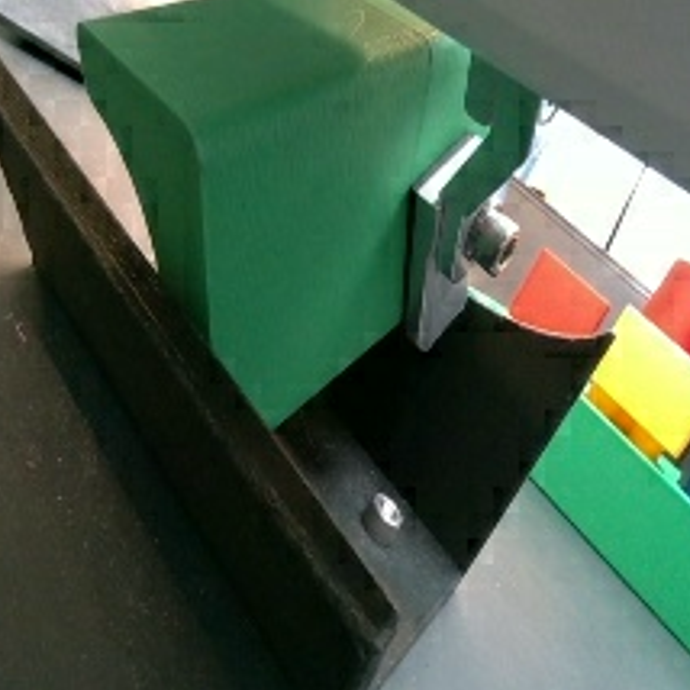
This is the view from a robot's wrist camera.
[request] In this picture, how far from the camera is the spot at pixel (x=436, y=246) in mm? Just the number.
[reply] 118
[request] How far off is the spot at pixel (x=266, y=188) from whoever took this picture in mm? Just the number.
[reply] 83
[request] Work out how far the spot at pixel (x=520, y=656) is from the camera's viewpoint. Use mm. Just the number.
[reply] 155
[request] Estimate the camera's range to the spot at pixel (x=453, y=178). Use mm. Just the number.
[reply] 112
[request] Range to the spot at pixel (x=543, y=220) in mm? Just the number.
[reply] 570
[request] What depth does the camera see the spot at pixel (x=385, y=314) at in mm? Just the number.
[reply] 128
